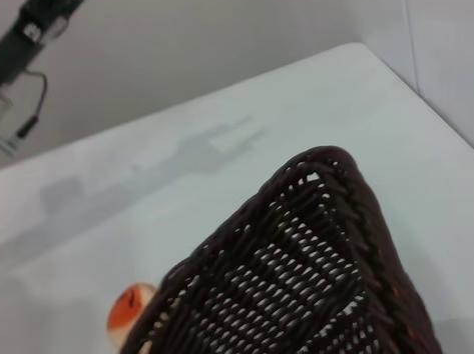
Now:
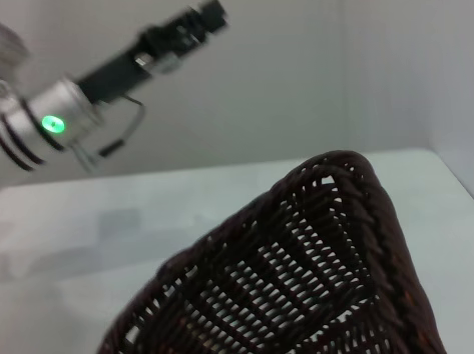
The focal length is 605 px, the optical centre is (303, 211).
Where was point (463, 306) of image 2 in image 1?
[411, 198]
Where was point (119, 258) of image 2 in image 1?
[72, 232]
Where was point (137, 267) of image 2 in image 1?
[91, 237]
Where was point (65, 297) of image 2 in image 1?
[28, 285]
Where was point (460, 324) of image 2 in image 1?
[411, 217]
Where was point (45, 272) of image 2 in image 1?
[2, 264]
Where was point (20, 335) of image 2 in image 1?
out of view
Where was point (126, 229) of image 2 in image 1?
[71, 200]
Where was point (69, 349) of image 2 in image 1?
[45, 335]
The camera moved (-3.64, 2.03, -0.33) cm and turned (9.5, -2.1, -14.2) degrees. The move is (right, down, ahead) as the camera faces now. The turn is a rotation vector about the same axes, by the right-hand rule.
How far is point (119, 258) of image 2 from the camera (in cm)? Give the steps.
Same point in image 1: (72, 232)
Lens distortion: small
With the camera's turn undone = (72, 232) rotated by (-9.5, 2.1, 14.2) degrees = (84, 277)
Parallax in x = 84 - 119 = -35 px
Pixels from centre = 84 - 303 = -219 px
Depth = (focal length * move right - pixels from centre * move ahead) / parallax = (605 * (-3.64) - (-219) * (-0.33)) / (-35) = (-2202.2 - 72.27) / (-35) = -2274.47 / (-35) = 65.0 cm
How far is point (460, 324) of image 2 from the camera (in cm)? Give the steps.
Same point in image 1: (411, 217)
Lens distortion: small
With the camera's turn undone = (411, 217) rotated by (-9.5, 2.1, 14.2) degrees = (419, 348)
Parallax in x = 419 - 460 = -41 px
Pixels from centre = 419 - 303 = 116 px
Depth = (focal length * move right - pixels from centre * move ahead) / parallax = (605 * (-3.64) - 116 * (-0.33)) / (-41) = (-2202.2 - (-38.28)) / (-41) = -2163.92 / (-41) = 52.8 cm
